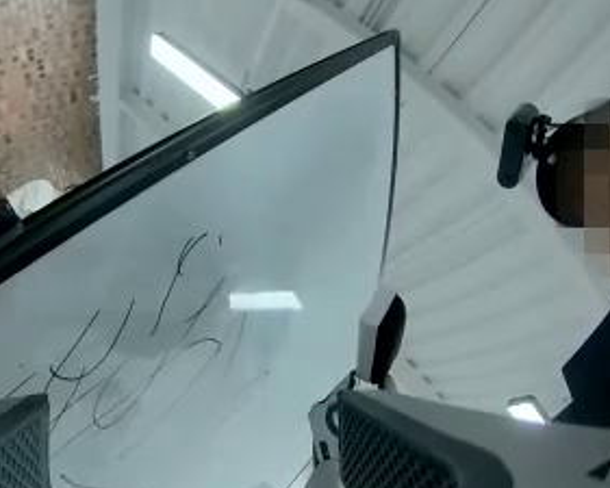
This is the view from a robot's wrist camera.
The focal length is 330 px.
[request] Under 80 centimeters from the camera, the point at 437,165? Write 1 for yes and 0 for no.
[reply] 0
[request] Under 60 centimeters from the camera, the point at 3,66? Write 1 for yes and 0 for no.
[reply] 0
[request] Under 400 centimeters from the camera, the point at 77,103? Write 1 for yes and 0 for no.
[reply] 1
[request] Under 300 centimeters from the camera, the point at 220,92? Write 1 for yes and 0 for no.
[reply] 1
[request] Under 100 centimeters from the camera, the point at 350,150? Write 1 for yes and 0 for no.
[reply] 1
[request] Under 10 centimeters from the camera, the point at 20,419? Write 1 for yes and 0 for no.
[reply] 1
